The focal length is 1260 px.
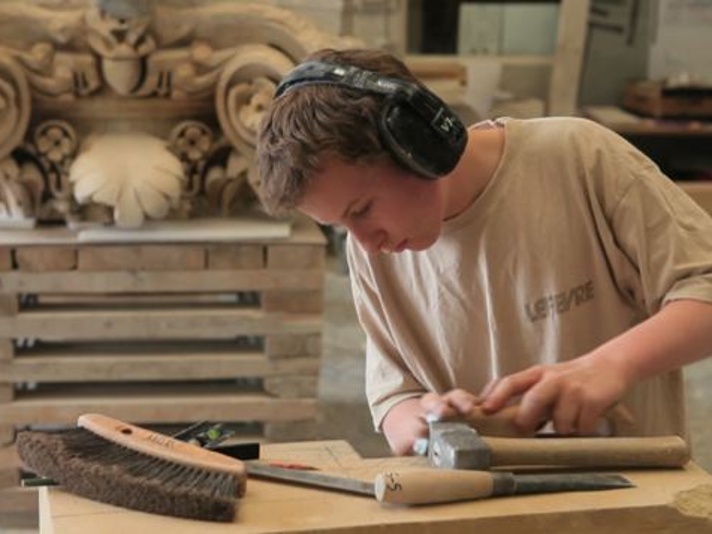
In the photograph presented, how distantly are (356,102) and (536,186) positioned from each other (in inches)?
16.6

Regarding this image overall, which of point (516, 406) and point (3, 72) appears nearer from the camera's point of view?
point (516, 406)

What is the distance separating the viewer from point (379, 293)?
1974 mm

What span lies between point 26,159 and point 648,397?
2.20 meters

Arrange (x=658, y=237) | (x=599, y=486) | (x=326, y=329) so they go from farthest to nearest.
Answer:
(x=326, y=329)
(x=658, y=237)
(x=599, y=486)

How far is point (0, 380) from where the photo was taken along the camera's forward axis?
3.54 metres

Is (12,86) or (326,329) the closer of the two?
(12,86)

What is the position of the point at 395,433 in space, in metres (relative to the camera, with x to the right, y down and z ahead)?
(0.06, 0.24, 1.81)

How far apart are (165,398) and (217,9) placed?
1123 millimetres

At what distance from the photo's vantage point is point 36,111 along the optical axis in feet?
11.8

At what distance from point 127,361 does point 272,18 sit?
1060mm

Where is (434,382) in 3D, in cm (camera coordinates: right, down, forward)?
(12, 18, 198)

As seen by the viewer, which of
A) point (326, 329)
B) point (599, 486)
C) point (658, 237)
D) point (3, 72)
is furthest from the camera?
point (326, 329)

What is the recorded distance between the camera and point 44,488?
1.49m

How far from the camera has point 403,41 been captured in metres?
6.95

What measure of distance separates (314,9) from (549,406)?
231 cm

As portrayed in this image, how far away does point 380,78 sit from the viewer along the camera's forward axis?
5.07 feet

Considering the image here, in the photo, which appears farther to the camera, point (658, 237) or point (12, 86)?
point (12, 86)

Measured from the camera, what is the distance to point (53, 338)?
11.7ft

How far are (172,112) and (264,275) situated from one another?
1.80 feet

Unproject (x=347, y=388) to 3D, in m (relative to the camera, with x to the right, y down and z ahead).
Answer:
(-0.03, 0.47, 4.89)

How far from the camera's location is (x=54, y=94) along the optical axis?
139 inches

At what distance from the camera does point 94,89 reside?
355 cm
